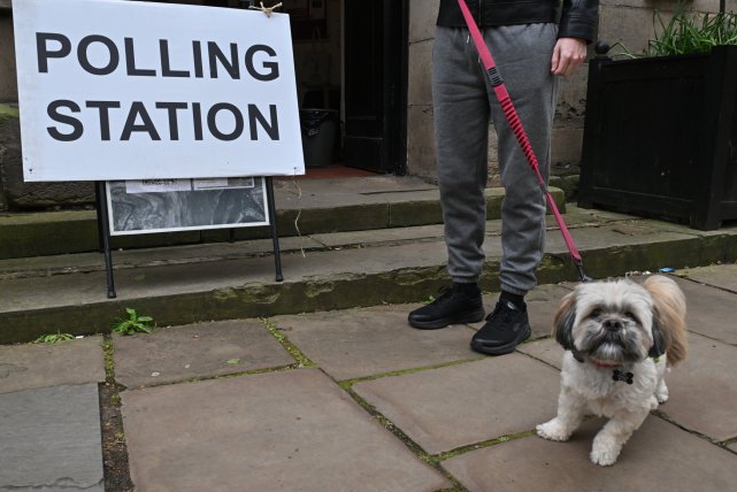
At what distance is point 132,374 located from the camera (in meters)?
2.41

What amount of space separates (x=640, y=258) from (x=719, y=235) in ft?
2.22

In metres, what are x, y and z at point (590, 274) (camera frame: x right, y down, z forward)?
(1.28, 0.16, 3.76)

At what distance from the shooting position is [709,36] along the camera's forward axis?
430 cm

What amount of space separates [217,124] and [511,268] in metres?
1.45

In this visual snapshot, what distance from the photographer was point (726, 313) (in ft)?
10.5

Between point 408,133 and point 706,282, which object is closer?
point 706,282

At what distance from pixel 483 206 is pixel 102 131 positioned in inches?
64.9

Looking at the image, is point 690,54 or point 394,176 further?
point 394,176

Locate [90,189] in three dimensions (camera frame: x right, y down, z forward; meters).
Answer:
(-1.52, -0.31, 3.59)

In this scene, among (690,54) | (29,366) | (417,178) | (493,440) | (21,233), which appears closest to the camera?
(493,440)

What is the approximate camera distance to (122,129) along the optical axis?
280 centimetres

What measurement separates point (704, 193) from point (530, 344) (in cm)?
214

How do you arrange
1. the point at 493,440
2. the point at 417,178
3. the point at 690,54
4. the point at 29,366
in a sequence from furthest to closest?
the point at 417,178 > the point at 690,54 > the point at 29,366 > the point at 493,440

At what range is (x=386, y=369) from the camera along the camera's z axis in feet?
8.18

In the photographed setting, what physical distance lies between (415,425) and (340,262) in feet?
4.62

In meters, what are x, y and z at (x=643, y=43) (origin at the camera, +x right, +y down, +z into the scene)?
(2.16, -1.60, 5.07)

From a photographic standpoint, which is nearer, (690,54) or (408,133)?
(690,54)

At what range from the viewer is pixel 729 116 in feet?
13.1

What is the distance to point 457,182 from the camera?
108 inches

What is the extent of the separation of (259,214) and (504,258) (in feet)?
3.90

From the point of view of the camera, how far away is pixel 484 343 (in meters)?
2.63

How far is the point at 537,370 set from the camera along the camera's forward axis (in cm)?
249
